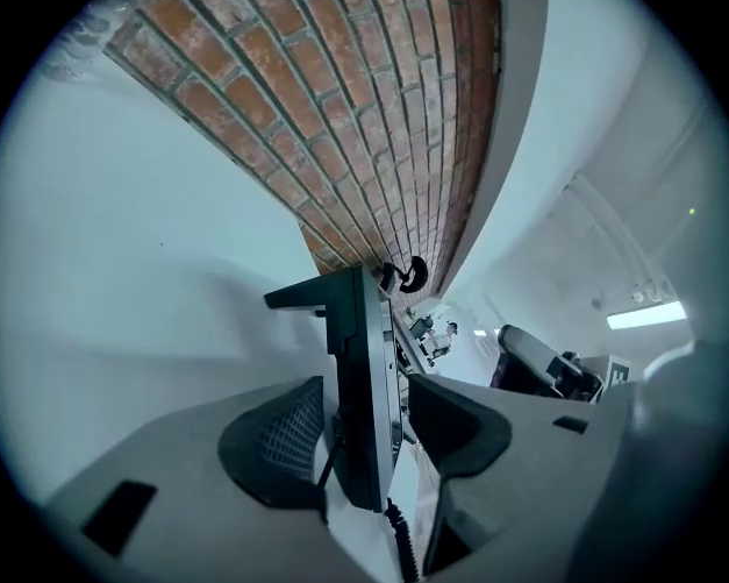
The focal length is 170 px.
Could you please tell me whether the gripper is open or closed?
The gripper looks to be closed or nearly closed around a dark, flat device.
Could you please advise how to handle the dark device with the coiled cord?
Grip it gently and avoid tugging the cord.
What's the depth of the spot near (361, 390) in this frame?
Roughly 4.2 inches.
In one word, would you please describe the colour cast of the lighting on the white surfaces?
Cool
Guess how far point (379, 149) is from the lens.
Roughly 14.5 inches.
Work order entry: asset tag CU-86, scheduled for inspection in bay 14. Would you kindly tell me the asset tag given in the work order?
The asset tag is CU-86.
What is the depth value of point (499, 283)?
Roughly 94.9 inches.
